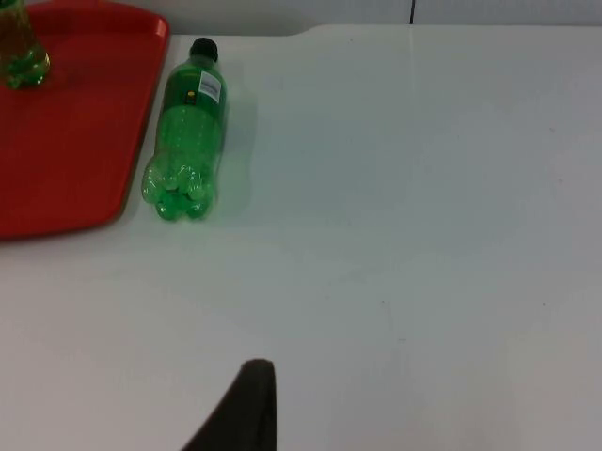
Pushing the bottle located at [179, 182] from its left side in the image, would it travel toward the edge or the middle of the photo? the middle
If you faced the camera, which of your ears, right or left, would be farther from the red tray located at [71, 132]? left
